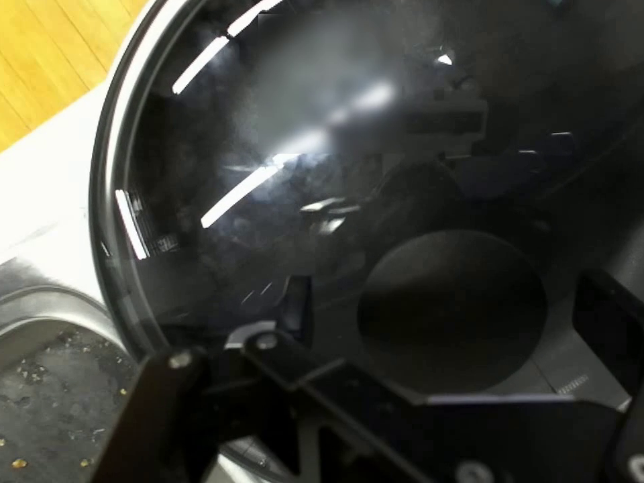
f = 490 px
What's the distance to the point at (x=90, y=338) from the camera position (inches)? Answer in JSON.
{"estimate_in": 17.9}
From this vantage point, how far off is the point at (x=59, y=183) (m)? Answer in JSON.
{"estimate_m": 0.270}
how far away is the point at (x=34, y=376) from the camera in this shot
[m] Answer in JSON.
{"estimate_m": 0.472}
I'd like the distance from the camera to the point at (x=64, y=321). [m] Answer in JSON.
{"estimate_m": 0.304}
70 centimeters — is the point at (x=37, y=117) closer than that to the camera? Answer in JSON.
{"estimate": false}
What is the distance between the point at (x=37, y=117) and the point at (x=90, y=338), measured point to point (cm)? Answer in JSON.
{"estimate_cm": 108.3}
